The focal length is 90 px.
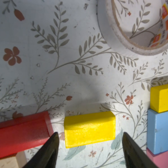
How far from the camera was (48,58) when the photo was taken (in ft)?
0.334

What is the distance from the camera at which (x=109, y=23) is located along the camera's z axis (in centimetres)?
8.1

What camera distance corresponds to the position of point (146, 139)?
140 mm

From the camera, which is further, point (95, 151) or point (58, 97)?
point (95, 151)

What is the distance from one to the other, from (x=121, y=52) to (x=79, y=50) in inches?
1.85

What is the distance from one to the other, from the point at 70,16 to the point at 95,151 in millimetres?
160

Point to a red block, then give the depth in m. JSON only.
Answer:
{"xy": [14, 138], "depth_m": 0.097}

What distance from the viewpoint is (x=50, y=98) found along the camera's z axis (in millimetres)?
109

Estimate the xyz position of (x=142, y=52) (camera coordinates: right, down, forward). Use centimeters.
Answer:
(5.8, -2.9, 8.9)

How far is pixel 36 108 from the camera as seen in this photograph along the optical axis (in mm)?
109

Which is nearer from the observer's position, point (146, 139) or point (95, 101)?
point (95, 101)

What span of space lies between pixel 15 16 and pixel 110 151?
0.614ft

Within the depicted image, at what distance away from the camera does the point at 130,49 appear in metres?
0.087

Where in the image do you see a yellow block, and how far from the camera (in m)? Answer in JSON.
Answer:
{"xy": [89, 129], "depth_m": 0.104}

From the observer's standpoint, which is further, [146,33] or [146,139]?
[146,139]

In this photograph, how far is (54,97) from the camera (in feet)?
0.360

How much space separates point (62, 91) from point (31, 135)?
0.051 meters

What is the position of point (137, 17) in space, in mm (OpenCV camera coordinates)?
(63, -74, 107)

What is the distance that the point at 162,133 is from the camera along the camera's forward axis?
0.404 feet
